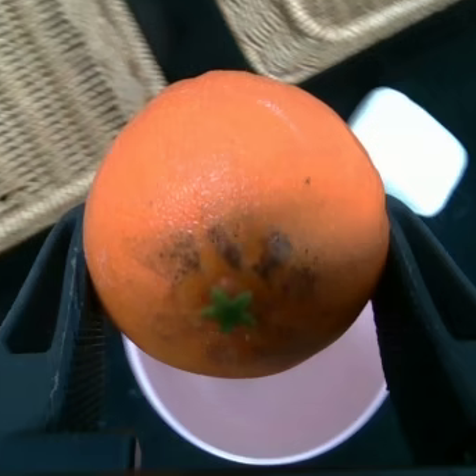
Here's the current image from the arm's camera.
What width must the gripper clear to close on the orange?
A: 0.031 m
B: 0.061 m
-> B: 0.061 m
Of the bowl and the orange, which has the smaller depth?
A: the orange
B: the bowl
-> A: the orange
